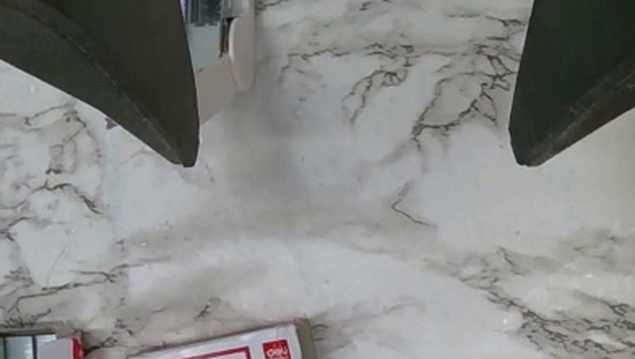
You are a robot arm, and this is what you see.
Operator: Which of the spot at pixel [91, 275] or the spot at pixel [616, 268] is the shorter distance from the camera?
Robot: The spot at pixel [616, 268].
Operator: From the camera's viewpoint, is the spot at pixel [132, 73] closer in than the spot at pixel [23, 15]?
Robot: No.
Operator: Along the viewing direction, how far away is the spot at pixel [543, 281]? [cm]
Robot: 24.6 centimetres.
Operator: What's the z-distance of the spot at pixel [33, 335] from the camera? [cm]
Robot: 27.7 centimetres.
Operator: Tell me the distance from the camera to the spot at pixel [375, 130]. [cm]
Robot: 26.3 centimetres.
